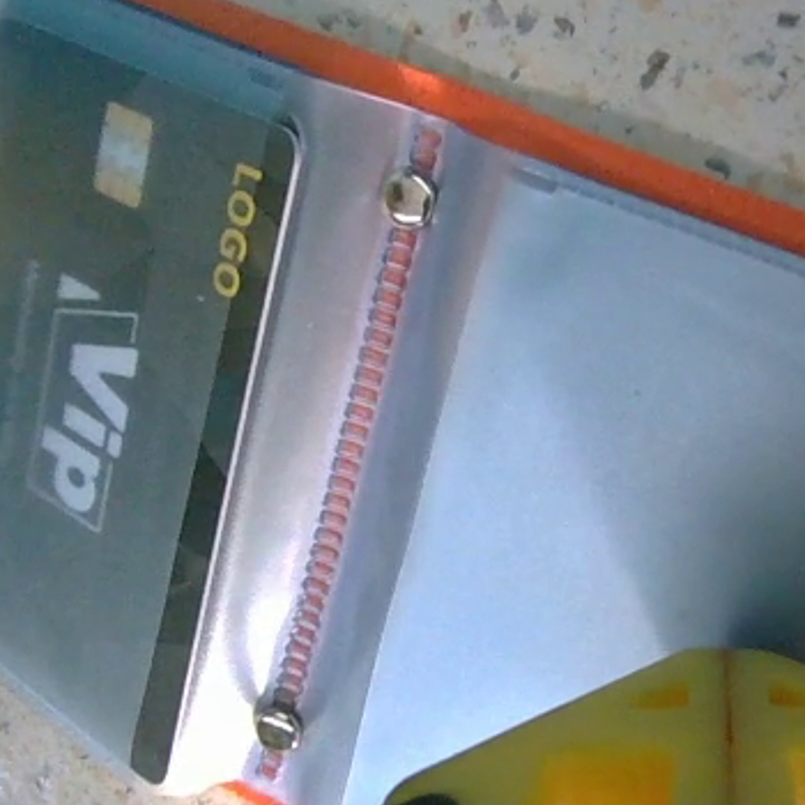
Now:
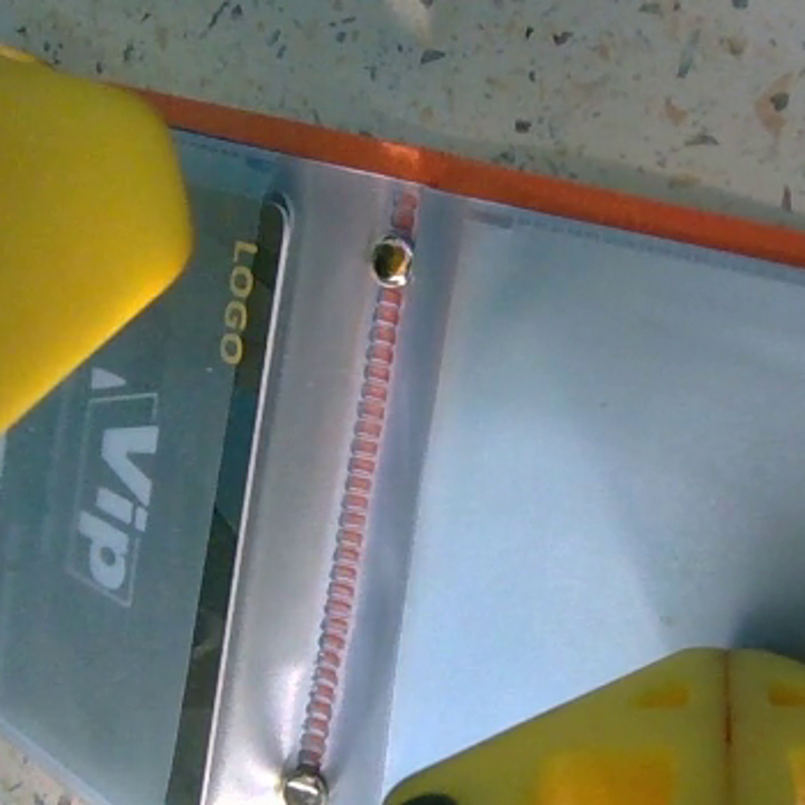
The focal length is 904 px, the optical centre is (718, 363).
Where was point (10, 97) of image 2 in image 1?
moved
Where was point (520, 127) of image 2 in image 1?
[785, 21]
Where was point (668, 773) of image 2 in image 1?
on the gripper
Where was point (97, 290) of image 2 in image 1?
moved
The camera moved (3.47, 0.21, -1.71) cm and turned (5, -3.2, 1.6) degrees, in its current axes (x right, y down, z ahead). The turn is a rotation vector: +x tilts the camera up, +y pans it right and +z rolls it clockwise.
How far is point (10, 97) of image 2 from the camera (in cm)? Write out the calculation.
Same point in image 1: it moved, so can't triangulate
Depth: about 6.1 cm
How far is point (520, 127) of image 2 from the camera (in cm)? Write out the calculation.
Same point in image 1: (785, 21)
Lens distortion: small
Corrected for the turn = (785, 21) rotated by (-5, 3.2, -1.6) degrees = (825, 105)
Parallax in x = 825 - 520 = 305 px
Pixels from centre = 825 - 718 = 107 px
Depth = (focal length * move right - pixels from centre * move ahead) / parallax = (904 * 3.47 - 107 * (-1.71)) / 305 = (3136.88 - (-182.97)) / 305 = 3319.85 / 305 = 10.9 cm
